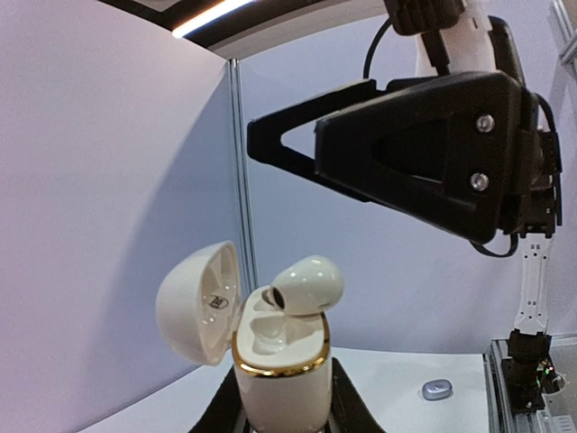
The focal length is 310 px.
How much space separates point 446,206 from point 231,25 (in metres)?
3.23

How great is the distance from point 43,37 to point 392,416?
3.300ft

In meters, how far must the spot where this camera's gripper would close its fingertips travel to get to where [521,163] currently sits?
0.12

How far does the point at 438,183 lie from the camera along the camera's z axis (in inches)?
4.16

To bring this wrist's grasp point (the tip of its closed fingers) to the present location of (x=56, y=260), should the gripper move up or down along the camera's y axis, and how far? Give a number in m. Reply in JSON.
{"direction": "down", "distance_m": 0.037}

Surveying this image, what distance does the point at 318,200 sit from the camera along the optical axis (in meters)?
0.88

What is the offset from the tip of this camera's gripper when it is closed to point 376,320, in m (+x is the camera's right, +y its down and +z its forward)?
(0.254, 0.253, 0.714)

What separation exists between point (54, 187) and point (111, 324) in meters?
0.30

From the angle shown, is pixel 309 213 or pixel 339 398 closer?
pixel 339 398

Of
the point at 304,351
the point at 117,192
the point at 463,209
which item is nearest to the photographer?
the point at 304,351

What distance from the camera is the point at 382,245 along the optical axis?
79.3 cm

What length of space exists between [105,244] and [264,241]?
51.9 centimetres

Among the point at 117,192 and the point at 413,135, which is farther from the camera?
the point at 117,192

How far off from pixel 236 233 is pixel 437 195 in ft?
2.94

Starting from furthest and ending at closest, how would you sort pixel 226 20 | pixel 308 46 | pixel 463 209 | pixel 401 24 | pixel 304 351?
pixel 226 20 > pixel 308 46 > pixel 401 24 > pixel 463 209 > pixel 304 351

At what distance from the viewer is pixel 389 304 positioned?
2.583 feet

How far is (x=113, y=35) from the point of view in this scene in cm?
55.9

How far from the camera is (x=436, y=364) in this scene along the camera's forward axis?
61.8 centimetres

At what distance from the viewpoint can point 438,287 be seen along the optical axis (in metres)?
0.72

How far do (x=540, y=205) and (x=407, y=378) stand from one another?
46.4 cm

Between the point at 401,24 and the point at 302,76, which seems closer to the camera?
the point at 401,24

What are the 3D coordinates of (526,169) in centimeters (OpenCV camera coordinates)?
(9.8, -1.8, 9.8)

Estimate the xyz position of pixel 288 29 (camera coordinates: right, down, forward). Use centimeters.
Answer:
(1.7, -166.1, 245.9)

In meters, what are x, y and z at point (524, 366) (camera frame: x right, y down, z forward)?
(0.468, 0.303, 0.425)

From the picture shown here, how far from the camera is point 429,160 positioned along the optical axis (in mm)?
107

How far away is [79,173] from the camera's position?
0.52 meters

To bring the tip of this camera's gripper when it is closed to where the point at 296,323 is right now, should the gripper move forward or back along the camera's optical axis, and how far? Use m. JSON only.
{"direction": "back", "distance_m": 0.020}
